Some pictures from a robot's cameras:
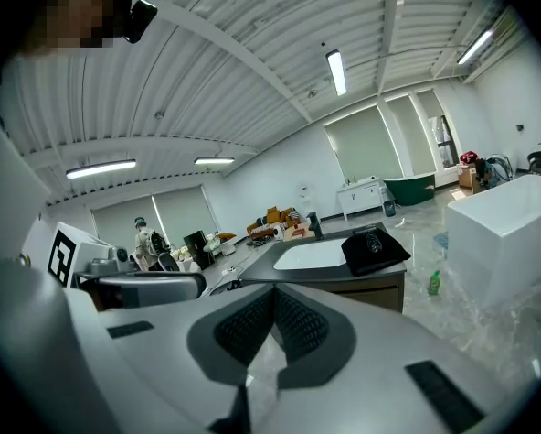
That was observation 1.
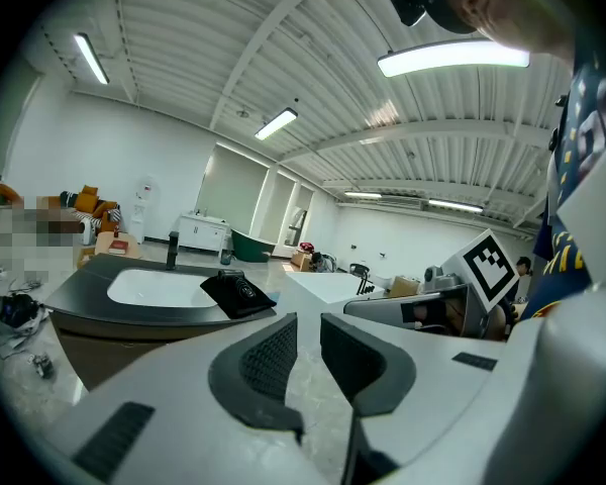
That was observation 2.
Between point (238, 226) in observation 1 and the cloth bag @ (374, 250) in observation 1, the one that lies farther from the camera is point (238, 226) in observation 1.
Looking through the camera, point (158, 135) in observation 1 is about 1.85 m away.
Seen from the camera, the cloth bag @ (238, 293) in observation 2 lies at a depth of 0.63 m.
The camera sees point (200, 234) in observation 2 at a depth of 2.91 m.
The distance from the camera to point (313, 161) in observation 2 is 3.79 m.
